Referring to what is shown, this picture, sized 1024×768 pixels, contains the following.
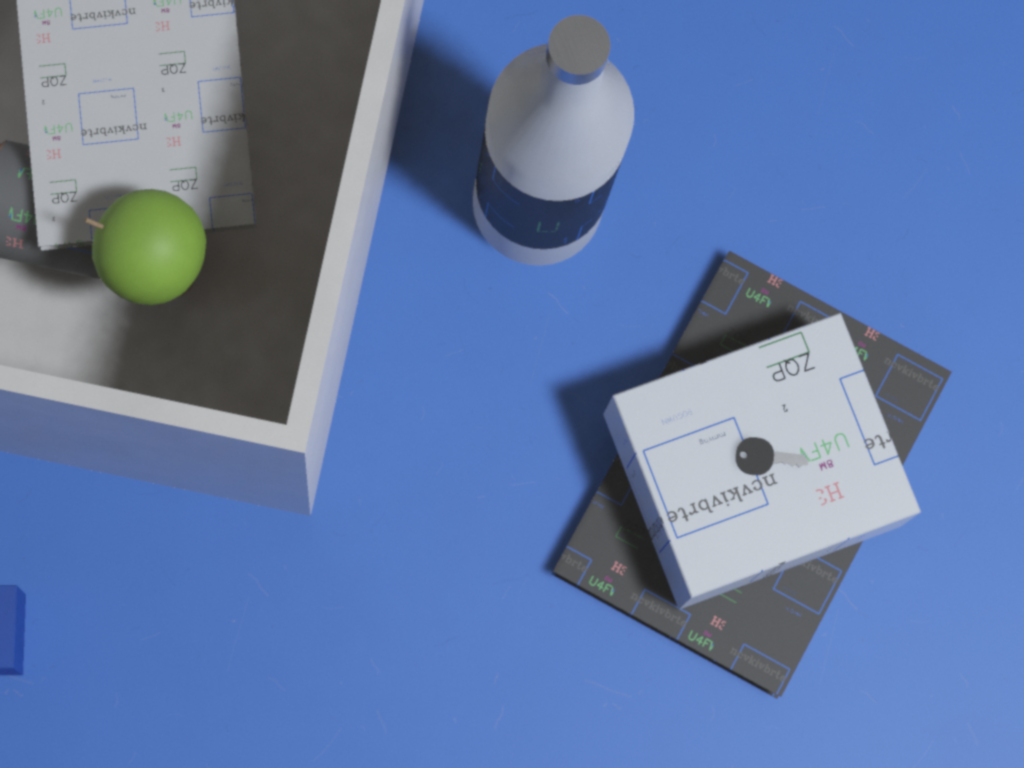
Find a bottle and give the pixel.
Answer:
(552,145)

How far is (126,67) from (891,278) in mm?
459

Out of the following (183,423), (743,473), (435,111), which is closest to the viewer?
(183,423)

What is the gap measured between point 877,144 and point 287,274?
357 mm

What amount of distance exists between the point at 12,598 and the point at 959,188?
599 mm

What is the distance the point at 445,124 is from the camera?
1.650 m

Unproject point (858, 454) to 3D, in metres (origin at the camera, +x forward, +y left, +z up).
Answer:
(1.549, -0.191, -0.039)

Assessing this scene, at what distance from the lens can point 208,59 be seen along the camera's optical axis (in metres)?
1.562

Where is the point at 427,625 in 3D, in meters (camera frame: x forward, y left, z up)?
(1.594, 0.048, -0.137)

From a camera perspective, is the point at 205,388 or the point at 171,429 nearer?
the point at 171,429

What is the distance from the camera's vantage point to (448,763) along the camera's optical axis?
158.0 cm

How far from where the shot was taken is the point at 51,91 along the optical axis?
1.558 m

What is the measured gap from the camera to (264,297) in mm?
1621

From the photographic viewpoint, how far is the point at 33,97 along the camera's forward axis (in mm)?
1557

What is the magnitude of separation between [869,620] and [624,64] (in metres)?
0.357

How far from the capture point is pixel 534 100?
141.5 centimetres

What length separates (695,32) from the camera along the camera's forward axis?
1669 mm

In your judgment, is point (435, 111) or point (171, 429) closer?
point (171, 429)
